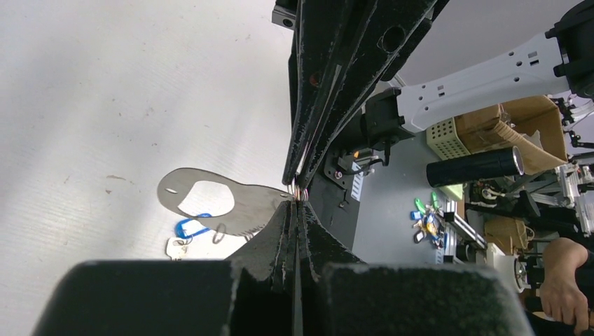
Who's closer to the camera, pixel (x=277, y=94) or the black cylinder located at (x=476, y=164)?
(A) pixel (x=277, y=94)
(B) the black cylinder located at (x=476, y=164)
A
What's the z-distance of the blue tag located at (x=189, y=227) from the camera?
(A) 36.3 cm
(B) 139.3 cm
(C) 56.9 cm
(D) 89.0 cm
A
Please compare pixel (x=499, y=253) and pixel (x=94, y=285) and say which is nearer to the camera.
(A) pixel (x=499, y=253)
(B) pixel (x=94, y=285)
B
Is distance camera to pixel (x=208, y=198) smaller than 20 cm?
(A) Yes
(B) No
B
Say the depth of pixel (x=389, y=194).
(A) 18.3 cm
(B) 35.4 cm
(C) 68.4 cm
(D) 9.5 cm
C
